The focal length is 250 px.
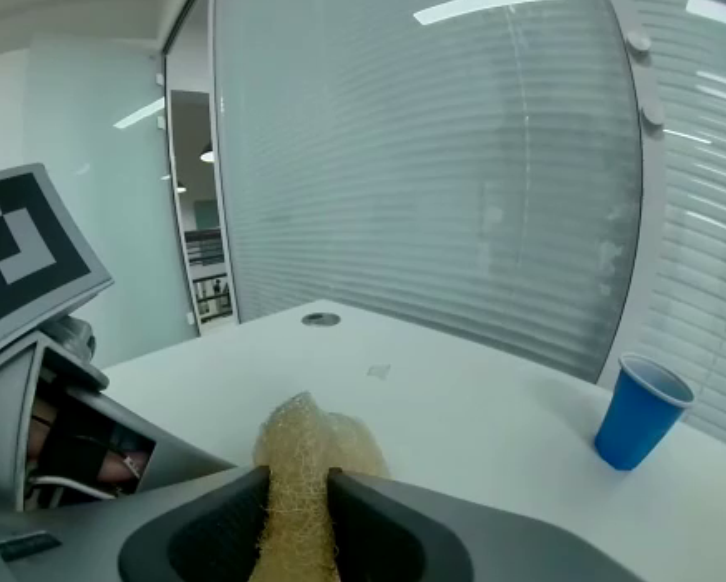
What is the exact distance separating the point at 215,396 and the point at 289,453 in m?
0.17

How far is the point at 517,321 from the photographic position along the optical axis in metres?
0.37

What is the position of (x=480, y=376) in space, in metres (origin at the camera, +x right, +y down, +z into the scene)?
(0.136, 0.091, 0.269)

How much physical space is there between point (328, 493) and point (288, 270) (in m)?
0.66

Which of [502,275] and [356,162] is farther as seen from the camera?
[356,162]

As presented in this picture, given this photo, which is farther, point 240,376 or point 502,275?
point 502,275

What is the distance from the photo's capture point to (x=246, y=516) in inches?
2.33

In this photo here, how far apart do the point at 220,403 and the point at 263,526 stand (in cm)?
16.3

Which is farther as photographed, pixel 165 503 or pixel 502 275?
pixel 502 275

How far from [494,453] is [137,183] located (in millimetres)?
1987

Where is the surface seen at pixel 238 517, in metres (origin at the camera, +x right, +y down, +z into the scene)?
(-0.038, 0.075, 0.055)

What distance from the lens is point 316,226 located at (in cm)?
59.0

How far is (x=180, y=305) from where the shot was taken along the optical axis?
1495 mm

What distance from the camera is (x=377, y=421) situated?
19.4 centimetres

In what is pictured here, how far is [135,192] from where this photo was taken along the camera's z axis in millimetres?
1169

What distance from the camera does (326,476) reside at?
0.08m

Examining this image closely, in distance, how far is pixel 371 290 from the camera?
52.7cm

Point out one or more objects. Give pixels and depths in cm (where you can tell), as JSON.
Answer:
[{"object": "scrubber", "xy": [303, 433], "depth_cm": 9.3}, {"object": "blue cup", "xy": [638, 408]}, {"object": "small round fitting", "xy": [319, 320], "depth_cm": 41.7}]
